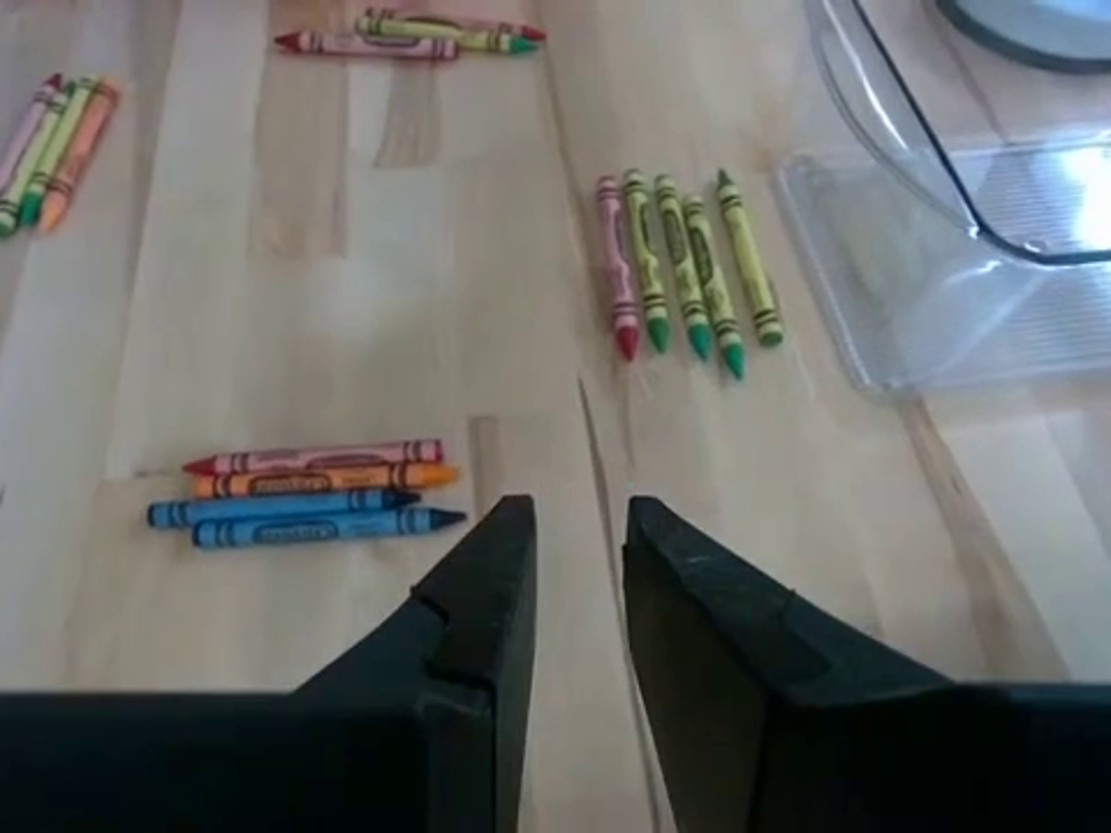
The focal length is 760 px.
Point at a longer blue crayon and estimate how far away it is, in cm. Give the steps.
Pixel: (406, 521)
Opposite edges: (192, 536), (463, 518)
Span in the image = sqrt((463 - 192)^2 + (536 - 518)^2) = 272 px
Physical span ≈ 9.1 cm
Distance = focal length * physical span / span in the image = 760 * 9.1 / 272 = 25.4 cm
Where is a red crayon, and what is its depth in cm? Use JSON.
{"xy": [274, 461], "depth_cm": 26.7}
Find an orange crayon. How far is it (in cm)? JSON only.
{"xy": [61, 186], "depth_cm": 32.5}
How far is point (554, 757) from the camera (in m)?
0.23
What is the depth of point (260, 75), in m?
0.37
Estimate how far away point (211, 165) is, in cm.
34.0
